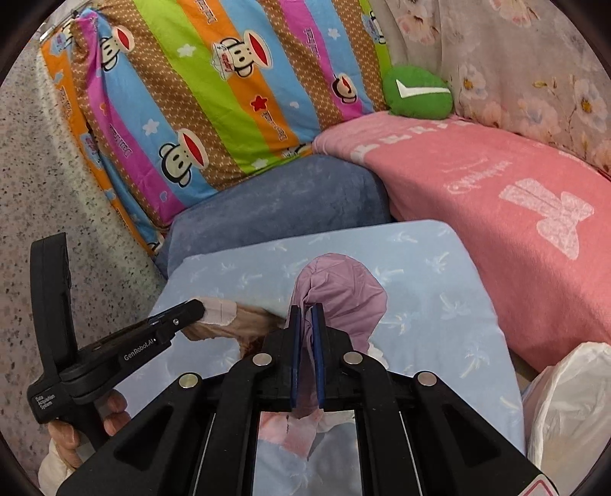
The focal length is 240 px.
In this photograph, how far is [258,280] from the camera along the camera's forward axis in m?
0.44

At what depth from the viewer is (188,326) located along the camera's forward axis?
0.613 ft

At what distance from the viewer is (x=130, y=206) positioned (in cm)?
72.6

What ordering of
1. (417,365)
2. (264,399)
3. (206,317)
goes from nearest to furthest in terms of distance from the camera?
(264,399) → (206,317) → (417,365)

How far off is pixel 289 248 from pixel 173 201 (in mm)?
636

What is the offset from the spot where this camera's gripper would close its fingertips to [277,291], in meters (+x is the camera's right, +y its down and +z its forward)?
(-0.052, 0.023, 0.276)

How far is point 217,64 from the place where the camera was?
23.24 inches

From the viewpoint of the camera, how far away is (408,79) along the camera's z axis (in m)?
0.82

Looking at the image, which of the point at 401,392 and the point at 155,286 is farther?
the point at 155,286

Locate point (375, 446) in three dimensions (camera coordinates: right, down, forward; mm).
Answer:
(16, 45, 41)

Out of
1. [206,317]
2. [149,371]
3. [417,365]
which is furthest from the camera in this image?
[149,371]

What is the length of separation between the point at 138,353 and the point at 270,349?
0.09m

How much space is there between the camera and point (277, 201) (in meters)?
0.71

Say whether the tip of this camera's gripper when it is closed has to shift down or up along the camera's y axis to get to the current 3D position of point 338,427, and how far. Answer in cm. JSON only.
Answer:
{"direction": "down", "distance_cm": 15.5}

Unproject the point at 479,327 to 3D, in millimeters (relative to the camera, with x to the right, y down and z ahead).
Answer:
(230, 95, 245)

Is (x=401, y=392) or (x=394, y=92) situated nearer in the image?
(x=401, y=392)

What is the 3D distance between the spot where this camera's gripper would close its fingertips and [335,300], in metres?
0.02

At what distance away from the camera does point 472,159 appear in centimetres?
48.8

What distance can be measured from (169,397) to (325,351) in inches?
2.27

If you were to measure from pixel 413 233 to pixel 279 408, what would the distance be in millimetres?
421

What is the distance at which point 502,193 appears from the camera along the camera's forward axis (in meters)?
0.35

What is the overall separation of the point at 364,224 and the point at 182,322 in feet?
2.22

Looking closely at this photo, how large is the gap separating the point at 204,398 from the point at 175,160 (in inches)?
36.15

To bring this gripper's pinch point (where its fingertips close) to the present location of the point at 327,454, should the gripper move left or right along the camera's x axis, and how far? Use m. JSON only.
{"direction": "right", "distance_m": 0.021}

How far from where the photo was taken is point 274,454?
200 mm

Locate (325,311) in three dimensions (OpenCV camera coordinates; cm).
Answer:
(1.1, 3.4, 14.2)

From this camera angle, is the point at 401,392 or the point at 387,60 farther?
the point at 387,60
